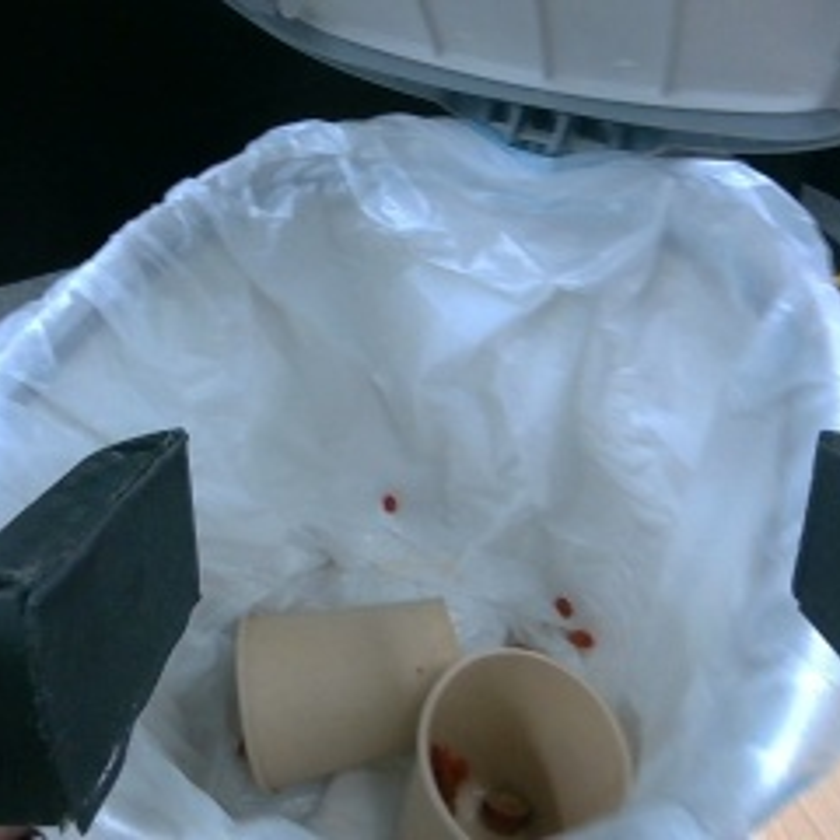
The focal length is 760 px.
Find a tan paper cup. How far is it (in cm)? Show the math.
Pixel: (341, 670)
Opposite edges: (342, 612), (356, 765)
Span in the image = √((356 − 342)² + (765 − 612)²) = 154 px
Actual span ≈ 6.0 cm
Distance = focal length × actual span / span in the image = 760 × 6.0 / 154 = 29.6 cm
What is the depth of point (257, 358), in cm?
26.5
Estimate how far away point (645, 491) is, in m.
0.269
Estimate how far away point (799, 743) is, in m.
0.171
